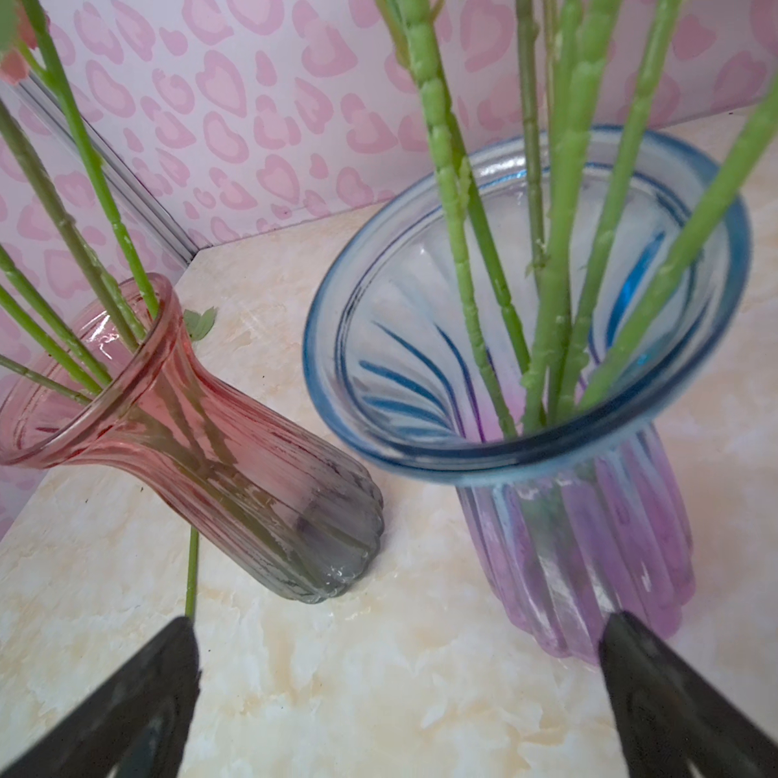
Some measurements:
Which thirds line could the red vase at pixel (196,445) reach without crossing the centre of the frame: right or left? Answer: Left.
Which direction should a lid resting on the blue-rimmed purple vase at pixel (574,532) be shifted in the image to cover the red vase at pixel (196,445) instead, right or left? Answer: Left.
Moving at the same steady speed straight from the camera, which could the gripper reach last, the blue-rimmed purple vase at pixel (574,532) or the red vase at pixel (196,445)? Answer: The red vase.
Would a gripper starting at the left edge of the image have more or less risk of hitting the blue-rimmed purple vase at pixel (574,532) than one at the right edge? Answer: Less.
